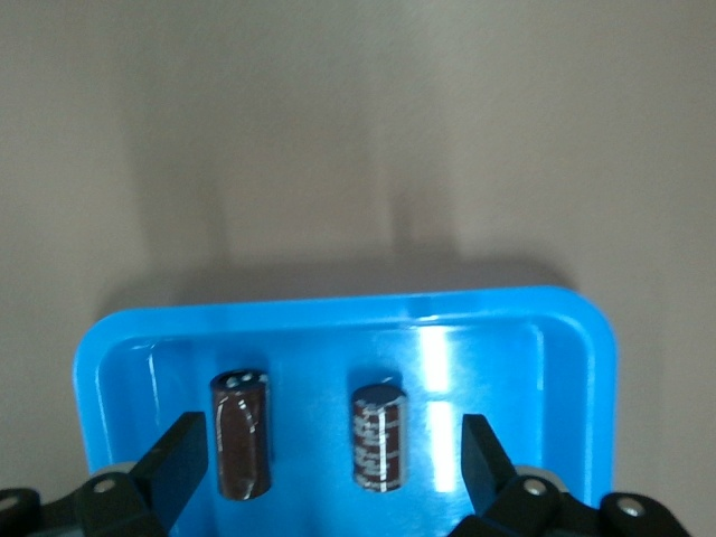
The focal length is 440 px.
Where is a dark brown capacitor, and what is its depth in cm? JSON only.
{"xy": [237, 391], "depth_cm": 21.6}
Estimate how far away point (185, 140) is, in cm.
22.0
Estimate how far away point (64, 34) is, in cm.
21.2
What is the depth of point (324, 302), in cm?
20.1
